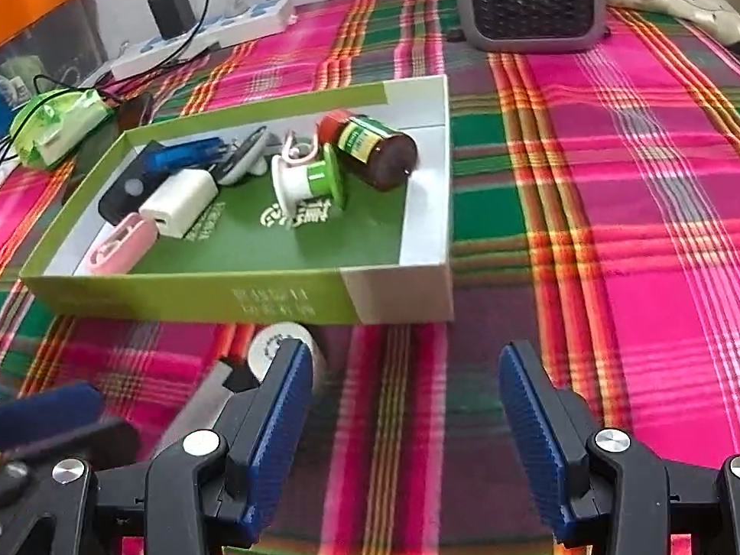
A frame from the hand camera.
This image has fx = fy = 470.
Prompt: Putting the brown bottle at (x=381, y=156) into the spot the pink clip at (x=127, y=245) currently occupies means moving it which way in the image, left or right?
Response: left

Prompt: If the pink clip at (x=127, y=245) were shoved to the left across the picture, would it head toward the edge or the middle?
Response: the edge

Prompt: With y measured downward from the top of the image, whose center has the lower y number, the pink clip at (x=127, y=245) or the brown bottle at (x=381, y=156)?
Response: the brown bottle

